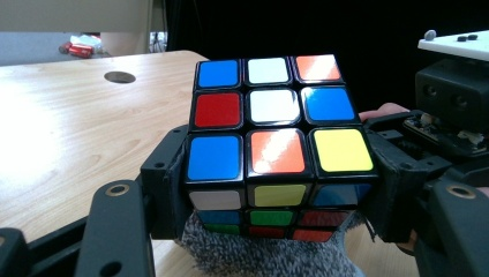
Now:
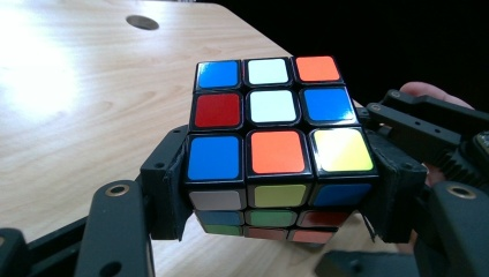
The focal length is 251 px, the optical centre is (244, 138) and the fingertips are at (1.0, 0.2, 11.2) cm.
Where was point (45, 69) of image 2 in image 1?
[34, 134]
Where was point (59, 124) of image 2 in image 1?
[53, 182]
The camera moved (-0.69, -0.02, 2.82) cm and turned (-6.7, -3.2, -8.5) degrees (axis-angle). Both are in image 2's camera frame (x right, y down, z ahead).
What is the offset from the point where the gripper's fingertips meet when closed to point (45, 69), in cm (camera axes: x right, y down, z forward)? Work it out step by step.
In image 1: (34, 134)
Lens distortion: small
Corrected for the turn = (34, 134) rotated by (6.7, 3.2, 8.5) degrees = (59, 76)
Shift in x = 59 - 45 = 14 px
Pixels from centre = 59 - 244 = -185 px
Depth = (focal length * move right - pixels from centre * move ahead) / shift = (251 * (-0.69) - (-185) * 2.82) / 14 = (-173.19 - (-521.7)) / 14 = 348.51 / 14 = 24.9 cm
Right of the camera ≈ -19.9 cm
Down from the camera ≈ -6.9 cm
From the fingertips = (right, down, depth) - fingertips = (-19.9, -6.9, 24.9) - (1.0, 0.2, 11.2) = (-20.9, -7.1, 13.7) cm
Is that point where the fingertips would close? no
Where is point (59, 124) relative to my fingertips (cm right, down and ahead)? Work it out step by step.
In image 1: (53, 182)
Lens distortion: small
Corrected for the turn = (53, 182) rotated by (6.7, 3.2, 8.5) degrees = (73, 125)
Shift in x = 73 - 59 = 14 px
Pixels from centre = 73 - 244 = -171 px
Depth = (focal length * move right - pixels from centre * move ahead) / shift = (251 * (-0.69) - (-171) * 2.82) / 14 = (-173.19 - (-482.22)) / 14 = 309.03 / 14 = 22.1 cm
Right of the camera ≈ -16.5 cm
Down from the camera ≈ -1.3 cm
From the fingertips = (right, down, depth) - fingertips = (-16.5, -1.3, 22.1) - (1.0, 0.2, 11.2) = (-17.5, -1.5, 10.9) cm
Is that point where the fingertips would close? no
